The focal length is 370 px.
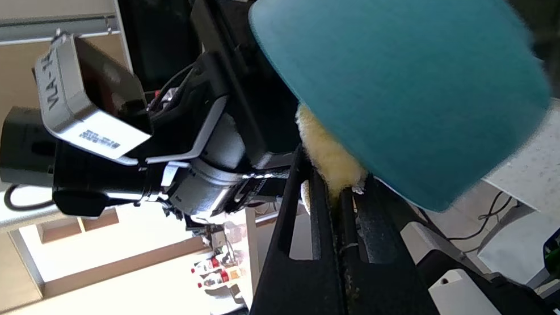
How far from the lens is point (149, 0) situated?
1.213 m

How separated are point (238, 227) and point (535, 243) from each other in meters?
1.130

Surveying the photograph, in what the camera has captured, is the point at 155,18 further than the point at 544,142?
Yes

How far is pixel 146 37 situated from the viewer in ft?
4.186

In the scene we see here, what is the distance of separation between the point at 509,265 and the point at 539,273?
3.40 inches

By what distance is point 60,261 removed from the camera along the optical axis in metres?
3.828

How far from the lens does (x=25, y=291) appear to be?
3350 millimetres

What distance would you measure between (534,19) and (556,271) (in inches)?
31.99

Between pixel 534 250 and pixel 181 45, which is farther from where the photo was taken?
pixel 181 45

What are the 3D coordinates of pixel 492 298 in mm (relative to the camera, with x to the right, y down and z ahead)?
(276, 183, 463)

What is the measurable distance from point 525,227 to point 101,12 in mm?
1678

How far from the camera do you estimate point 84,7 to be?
147.0 centimetres

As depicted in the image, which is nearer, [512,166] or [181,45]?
[512,166]

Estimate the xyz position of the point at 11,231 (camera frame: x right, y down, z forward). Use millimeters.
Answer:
(-2176, 599, 3039)

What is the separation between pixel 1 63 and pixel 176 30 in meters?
2.233

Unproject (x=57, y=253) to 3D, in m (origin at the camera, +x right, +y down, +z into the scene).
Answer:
(-2.302, 0.992, 3.860)

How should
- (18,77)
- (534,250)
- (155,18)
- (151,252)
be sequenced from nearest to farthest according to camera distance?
(534,250) → (155,18) → (18,77) → (151,252)

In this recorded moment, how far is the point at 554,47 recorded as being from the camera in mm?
435

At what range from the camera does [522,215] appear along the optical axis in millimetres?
1028

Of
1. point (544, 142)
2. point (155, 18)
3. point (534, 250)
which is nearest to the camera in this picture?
point (544, 142)

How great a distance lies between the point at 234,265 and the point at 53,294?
2.632m

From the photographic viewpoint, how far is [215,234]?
1.992m

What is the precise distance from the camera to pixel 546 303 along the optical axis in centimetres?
81.6
